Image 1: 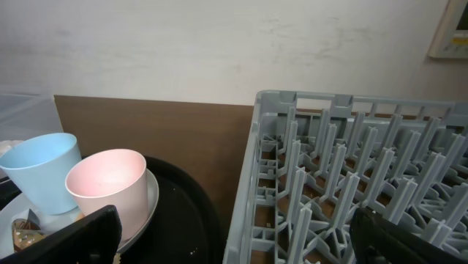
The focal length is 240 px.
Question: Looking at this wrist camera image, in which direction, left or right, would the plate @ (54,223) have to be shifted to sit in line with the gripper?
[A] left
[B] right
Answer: B

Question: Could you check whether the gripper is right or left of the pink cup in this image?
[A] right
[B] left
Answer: A

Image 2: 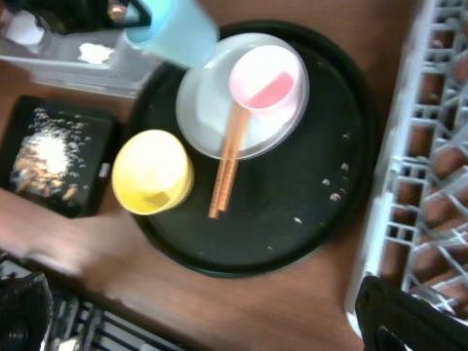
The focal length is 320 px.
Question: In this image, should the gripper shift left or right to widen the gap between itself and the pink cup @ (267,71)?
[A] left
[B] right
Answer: A

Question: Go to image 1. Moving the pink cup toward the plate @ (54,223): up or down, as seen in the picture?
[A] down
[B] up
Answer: A

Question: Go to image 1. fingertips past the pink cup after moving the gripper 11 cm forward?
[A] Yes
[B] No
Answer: B

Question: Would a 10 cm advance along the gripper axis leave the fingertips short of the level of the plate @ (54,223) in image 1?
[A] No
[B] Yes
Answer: B

